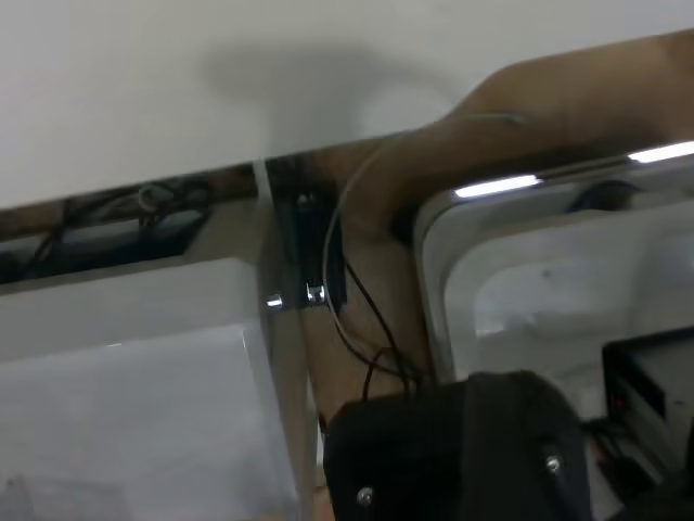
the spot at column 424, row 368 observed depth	19.9 inches.
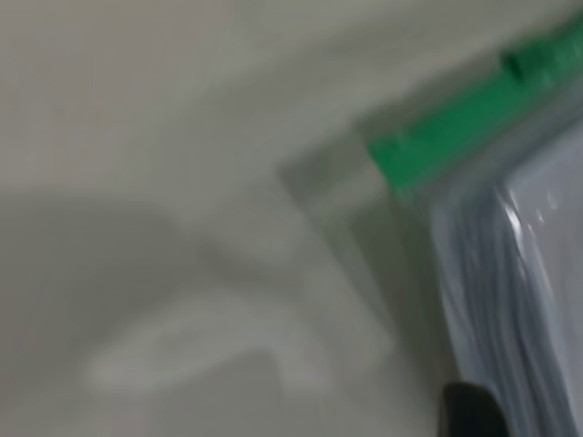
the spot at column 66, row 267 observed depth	6.8 inches.
